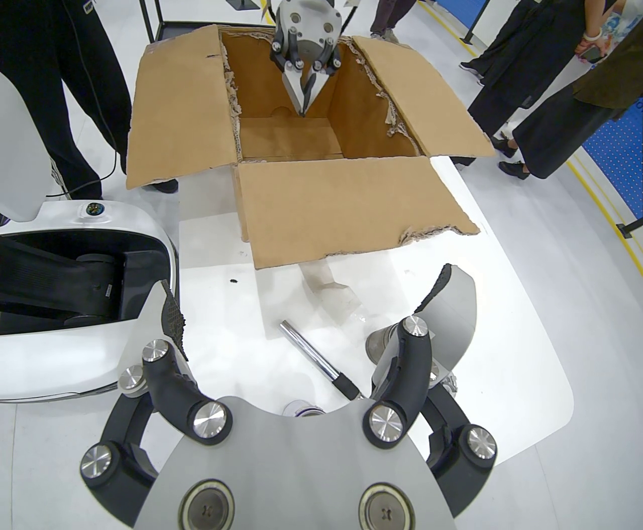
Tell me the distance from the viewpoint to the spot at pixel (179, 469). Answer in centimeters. 5.0 centimeters
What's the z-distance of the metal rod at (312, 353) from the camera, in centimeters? 32.2 centimeters
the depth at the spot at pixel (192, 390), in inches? 2.7 inches
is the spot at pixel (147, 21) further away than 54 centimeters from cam yes
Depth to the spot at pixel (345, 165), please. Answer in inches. 10.4 inches
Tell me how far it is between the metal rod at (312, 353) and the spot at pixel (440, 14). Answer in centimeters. 464.9 centimeters
